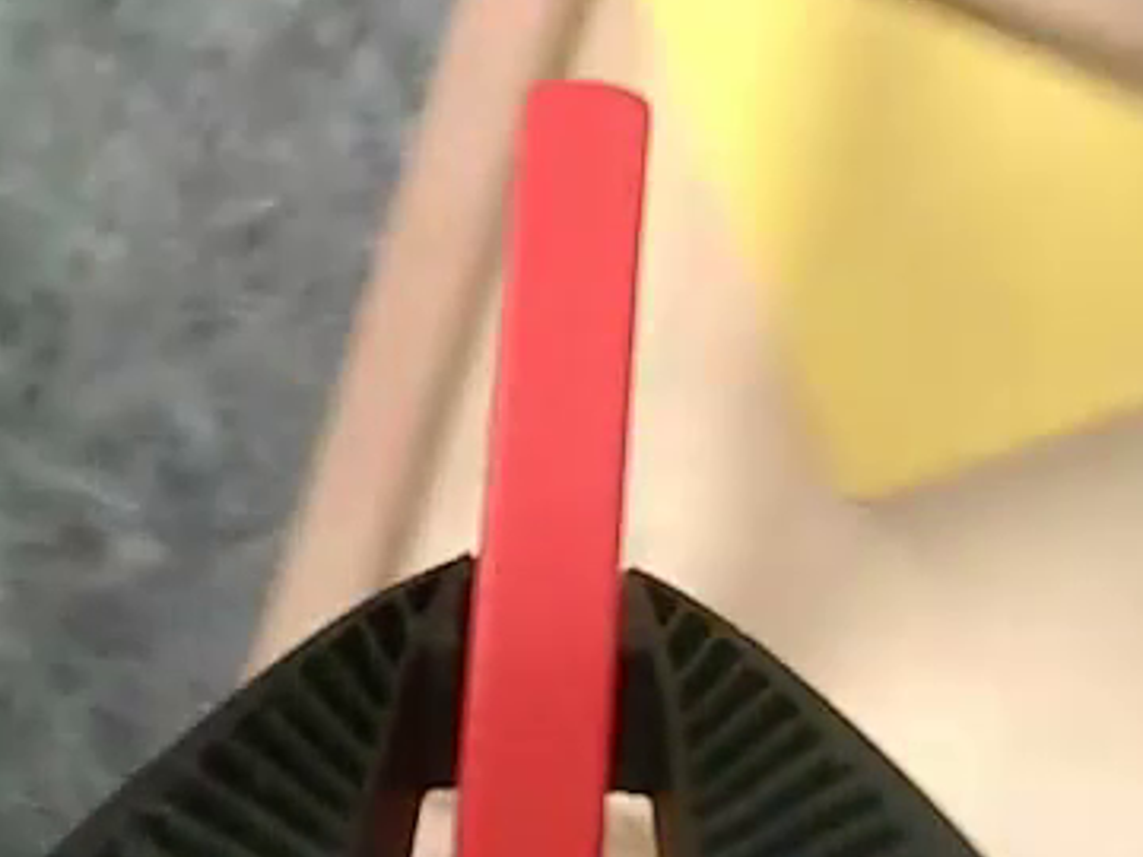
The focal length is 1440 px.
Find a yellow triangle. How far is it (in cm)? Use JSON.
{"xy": [985, 242], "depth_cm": 14.8}
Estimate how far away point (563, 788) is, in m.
0.104
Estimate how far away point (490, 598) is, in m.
0.106
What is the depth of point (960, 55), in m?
0.146
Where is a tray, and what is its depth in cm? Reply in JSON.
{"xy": [420, 242], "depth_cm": 16.0}
